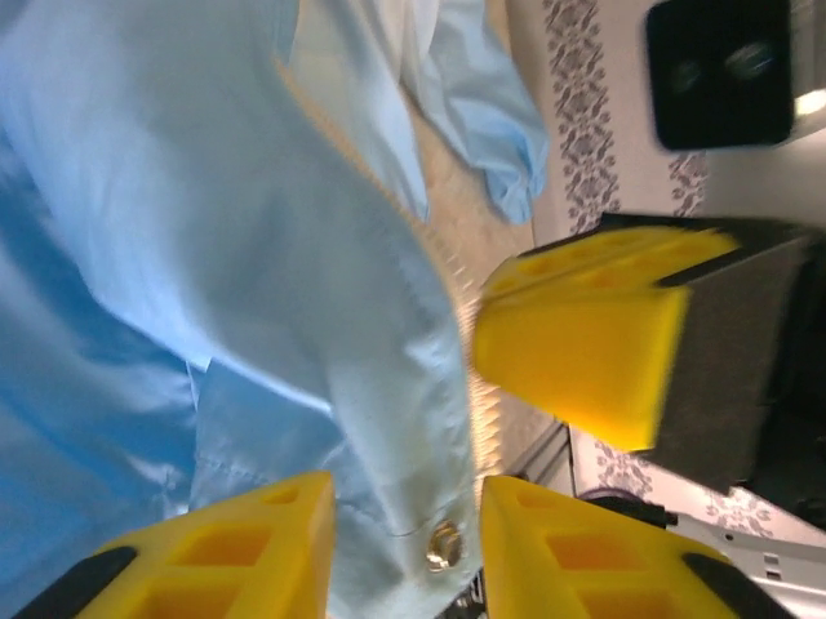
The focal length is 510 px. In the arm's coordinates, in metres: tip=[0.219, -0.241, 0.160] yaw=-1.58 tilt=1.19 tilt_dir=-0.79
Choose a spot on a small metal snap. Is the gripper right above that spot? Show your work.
Small metal snap: at (443, 544)
Where the gripper would land: (35, 473)
Offset right in the picture ≈ 0.016 m
Offset up in the picture ≈ -0.010 m
Picture right, in the arm's axes = (cos(yaw), sin(yaw)) = (cos(-1.58), sin(-1.58)) = (-0.009, -1.000)
Picture up, in the arm's axes = (-sin(yaw), cos(yaw)) = (1.000, -0.009)
Move = offset right * picture right + offset up * picture up = 0.016 * (-0.009, -1.000) + (-0.010) * (1.000, -0.009) = (-0.010, -0.016) m
Goal = tip + move = (0.219, -0.241) + (-0.010, -0.016) = (0.209, -0.257) m
Distance to move = sqrt((-0.010)^2 + (-0.016)^2) = 0.019 m
Lined up (within 0.02 m)? 0.019 < 0.02, so yes
